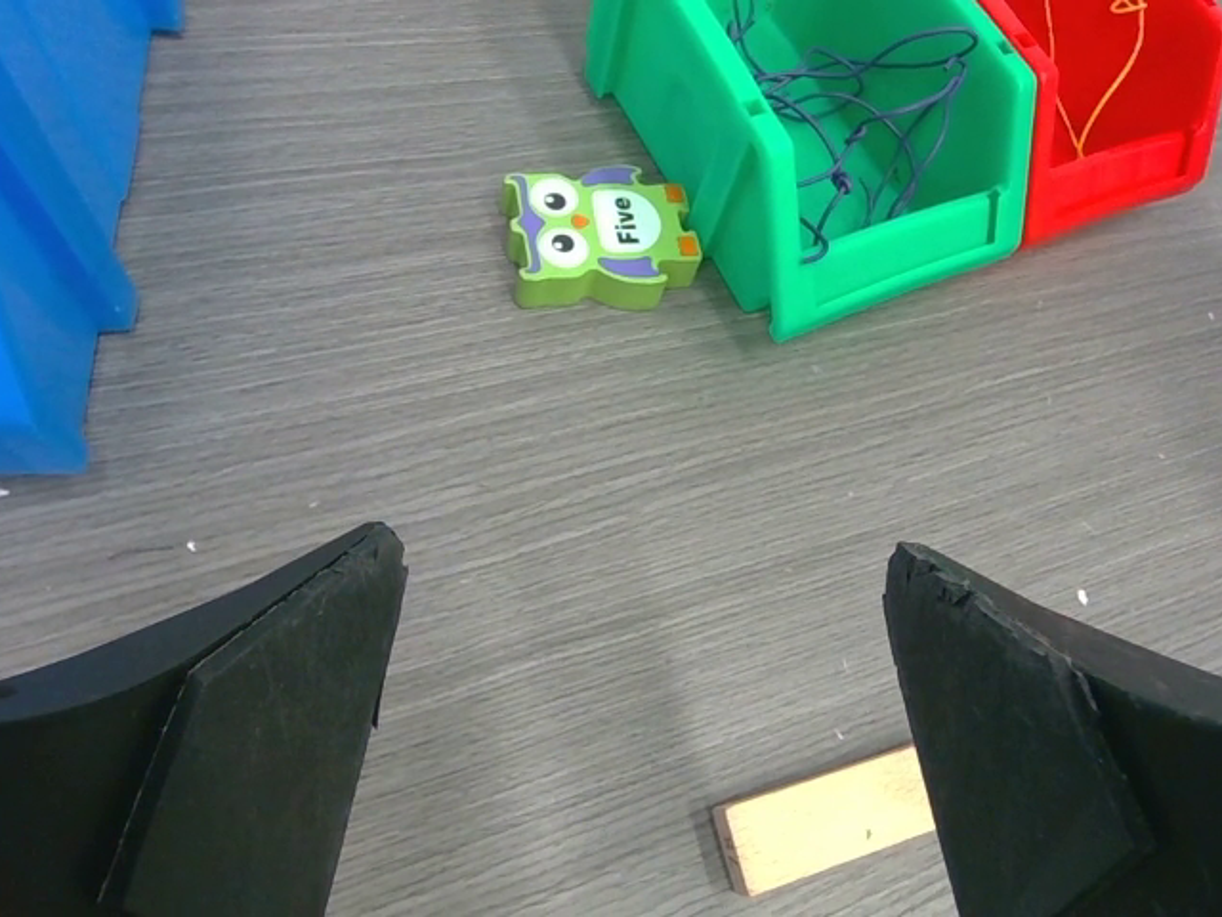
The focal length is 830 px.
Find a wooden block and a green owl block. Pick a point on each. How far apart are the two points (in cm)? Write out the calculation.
Wooden block: at (846, 812), depth ≈ 24.2 cm
Green owl block: at (600, 239), depth ≈ 30.1 cm
Offset in the image plane ≈ 20.0 cm
Depth offset = 30.1 - 24.2 = 5.9 cm
Distance = sqrt(offset in the image plane^2 + depth offset^2) = sqrt(20.0^2 + 5.9^2) = 20.9 cm
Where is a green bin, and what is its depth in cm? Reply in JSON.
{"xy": [667, 65], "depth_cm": 30.3}
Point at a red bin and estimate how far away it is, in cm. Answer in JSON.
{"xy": [1127, 58], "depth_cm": 38.3}
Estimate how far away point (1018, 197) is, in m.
0.32
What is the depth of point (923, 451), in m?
0.32
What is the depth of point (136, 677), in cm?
8.1
